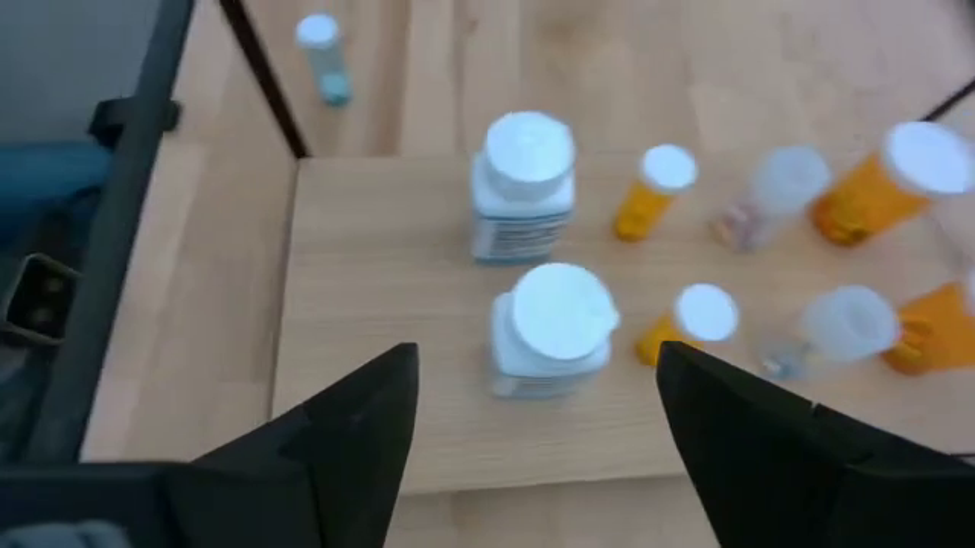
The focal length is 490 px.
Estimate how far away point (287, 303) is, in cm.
26.6
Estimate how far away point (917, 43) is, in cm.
45.1
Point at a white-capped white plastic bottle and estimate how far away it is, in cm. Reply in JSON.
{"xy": [794, 177], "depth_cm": 24.6}
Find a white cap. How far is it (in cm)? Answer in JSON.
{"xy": [564, 309], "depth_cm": 18.5}
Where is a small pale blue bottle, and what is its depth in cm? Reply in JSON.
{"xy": [316, 32], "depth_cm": 33.0}
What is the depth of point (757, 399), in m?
0.07
